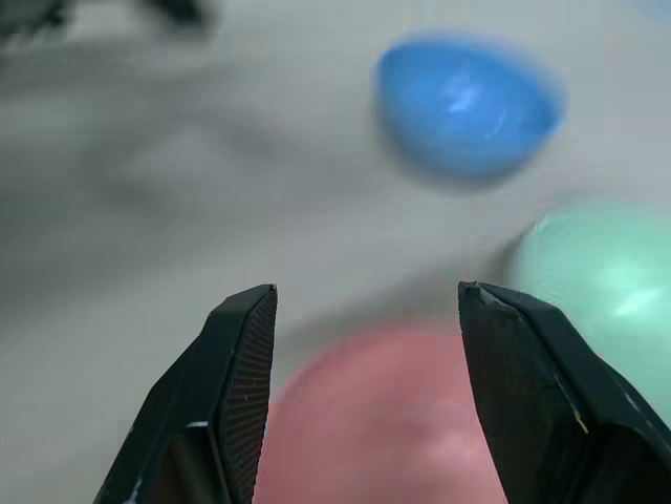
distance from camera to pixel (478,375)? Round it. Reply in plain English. In camera coordinates, pixel (478,375) has a depth of 9 centimetres.
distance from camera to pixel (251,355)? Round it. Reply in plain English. In camera coordinates, pixel (251,355) has a depth of 7 centimetres.
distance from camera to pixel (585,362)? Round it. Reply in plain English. In camera coordinates, pixel (585,362) has a depth of 6 centimetres.
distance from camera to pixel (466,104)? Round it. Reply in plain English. In camera coordinates, pixel (466,104) has a depth of 34 centimetres.
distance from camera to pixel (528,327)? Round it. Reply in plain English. In camera coordinates, pixel (528,327) has a depth of 7 centimetres.
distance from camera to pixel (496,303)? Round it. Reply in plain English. In camera coordinates, pixel (496,303) has a depth of 8 centimetres.
